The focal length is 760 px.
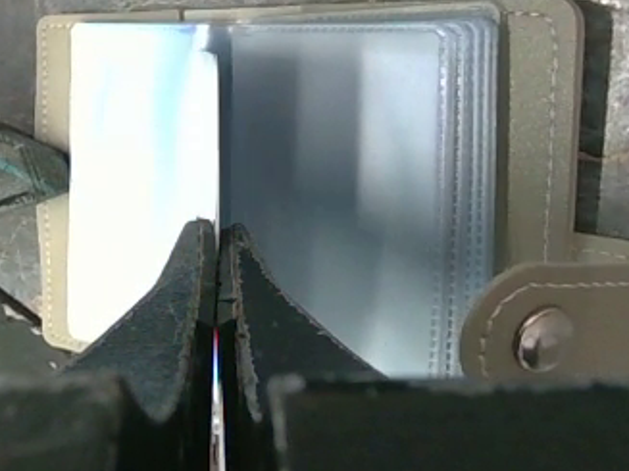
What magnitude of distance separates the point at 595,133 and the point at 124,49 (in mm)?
119

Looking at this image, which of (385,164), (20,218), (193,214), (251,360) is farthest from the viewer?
(20,218)

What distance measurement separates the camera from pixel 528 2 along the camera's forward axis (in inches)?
5.35

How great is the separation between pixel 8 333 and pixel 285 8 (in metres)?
0.17

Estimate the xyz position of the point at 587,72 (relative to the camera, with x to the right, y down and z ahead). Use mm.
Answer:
(47, -29, 135)

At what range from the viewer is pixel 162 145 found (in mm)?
191

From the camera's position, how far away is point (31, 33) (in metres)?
0.23

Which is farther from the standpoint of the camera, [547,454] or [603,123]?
[603,123]

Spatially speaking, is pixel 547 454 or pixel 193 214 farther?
pixel 193 214

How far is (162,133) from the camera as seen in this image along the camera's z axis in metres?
0.19

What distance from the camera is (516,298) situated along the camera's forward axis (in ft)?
0.38

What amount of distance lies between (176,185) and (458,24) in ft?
0.28

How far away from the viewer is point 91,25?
0.20 metres

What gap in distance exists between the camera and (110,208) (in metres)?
0.21

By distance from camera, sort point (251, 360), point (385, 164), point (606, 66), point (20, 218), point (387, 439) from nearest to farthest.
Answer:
point (387, 439) < point (251, 360) < point (606, 66) < point (385, 164) < point (20, 218)

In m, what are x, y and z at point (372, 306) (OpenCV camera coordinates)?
(0.012, 0.014, 0.163)

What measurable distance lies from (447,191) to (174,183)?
7.4cm

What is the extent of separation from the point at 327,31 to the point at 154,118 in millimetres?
57

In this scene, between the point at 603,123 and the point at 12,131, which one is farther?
the point at 12,131

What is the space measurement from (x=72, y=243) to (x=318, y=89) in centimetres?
10.0

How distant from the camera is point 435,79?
0.14 meters

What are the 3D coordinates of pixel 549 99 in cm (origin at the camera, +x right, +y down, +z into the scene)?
(4.1, -2.4, 13.6)

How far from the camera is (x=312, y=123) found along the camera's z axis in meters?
0.16
